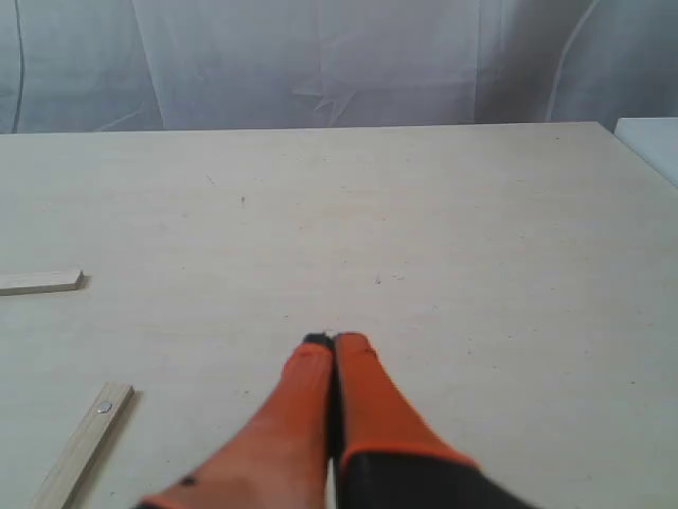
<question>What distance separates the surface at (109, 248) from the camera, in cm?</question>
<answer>About 46.4 cm from the camera.</answer>
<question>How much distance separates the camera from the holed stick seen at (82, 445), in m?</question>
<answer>Maybe 0.298 m.</answer>
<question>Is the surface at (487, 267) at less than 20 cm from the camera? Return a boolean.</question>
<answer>false</answer>
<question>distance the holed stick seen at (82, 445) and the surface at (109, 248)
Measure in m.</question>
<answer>Best guess: 0.205 m.</answer>
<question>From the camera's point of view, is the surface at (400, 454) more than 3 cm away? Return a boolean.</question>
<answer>true</answer>
